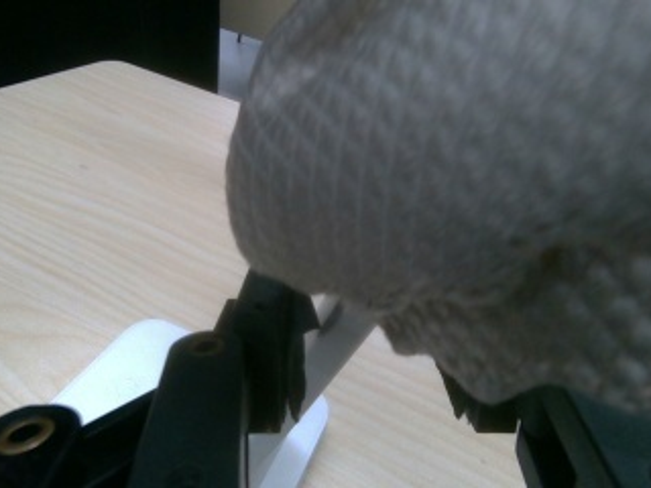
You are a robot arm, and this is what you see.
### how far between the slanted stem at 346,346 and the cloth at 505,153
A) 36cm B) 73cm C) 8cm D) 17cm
C

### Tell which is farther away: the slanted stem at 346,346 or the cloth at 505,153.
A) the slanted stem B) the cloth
A

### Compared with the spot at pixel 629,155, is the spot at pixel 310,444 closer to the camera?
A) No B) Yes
A

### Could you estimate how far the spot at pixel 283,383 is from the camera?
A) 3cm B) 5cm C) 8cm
C

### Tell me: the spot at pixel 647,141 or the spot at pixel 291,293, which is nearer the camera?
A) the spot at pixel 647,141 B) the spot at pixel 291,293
A

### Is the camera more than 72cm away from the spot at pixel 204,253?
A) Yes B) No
B

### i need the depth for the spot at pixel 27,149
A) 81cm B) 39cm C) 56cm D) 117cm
B

